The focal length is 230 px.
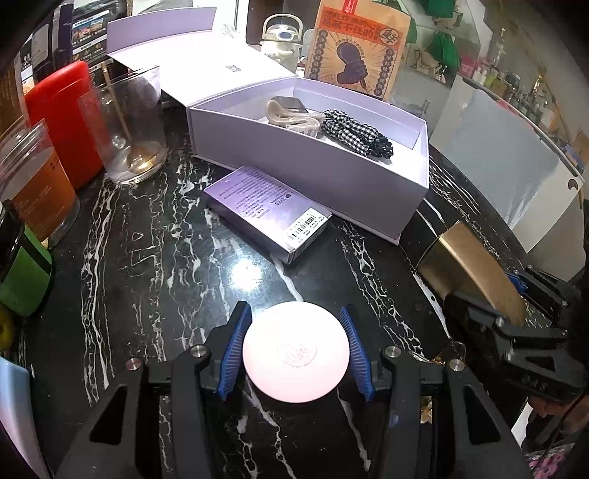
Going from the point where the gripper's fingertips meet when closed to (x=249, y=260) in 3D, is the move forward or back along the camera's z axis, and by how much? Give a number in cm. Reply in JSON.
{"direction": "forward", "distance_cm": 1.9}

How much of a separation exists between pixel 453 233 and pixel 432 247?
23mm

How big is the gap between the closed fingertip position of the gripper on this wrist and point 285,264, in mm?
32

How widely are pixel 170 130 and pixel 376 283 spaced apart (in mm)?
325

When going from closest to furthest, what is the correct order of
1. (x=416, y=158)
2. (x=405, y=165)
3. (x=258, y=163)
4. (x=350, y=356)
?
(x=350, y=356) → (x=258, y=163) → (x=416, y=158) → (x=405, y=165)

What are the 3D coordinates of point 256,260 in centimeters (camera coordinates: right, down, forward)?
(-2.5, 0.8, 15.0)

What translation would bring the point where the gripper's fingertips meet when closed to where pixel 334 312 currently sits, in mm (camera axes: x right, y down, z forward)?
(26, 4, 3)

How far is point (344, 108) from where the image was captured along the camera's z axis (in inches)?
11.82

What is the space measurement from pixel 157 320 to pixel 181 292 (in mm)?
25

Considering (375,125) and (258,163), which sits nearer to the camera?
(258,163)

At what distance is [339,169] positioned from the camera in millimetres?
153

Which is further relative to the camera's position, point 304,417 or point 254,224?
point 254,224

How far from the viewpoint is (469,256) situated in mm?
125

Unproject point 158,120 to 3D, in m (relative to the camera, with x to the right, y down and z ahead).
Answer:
(-0.131, -0.125, 0.164)

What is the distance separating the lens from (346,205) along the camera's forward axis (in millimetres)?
173

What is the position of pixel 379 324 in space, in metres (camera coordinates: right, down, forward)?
(0.055, 0.048, 0.132)

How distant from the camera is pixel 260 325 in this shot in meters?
0.100

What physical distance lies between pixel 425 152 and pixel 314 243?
5.65 inches

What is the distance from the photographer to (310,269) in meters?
0.151

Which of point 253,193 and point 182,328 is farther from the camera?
point 253,193

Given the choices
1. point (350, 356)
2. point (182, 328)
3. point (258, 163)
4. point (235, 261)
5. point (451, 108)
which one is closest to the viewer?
point (350, 356)

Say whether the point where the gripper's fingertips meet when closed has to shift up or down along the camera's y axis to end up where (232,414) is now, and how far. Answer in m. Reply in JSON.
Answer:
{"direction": "down", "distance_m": 0.051}

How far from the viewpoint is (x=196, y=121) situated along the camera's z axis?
0.179 metres

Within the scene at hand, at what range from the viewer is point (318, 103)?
12.33 inches

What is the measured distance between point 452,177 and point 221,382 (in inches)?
14.97

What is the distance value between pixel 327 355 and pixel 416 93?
2.503 metres

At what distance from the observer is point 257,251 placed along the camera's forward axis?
6.08 inches
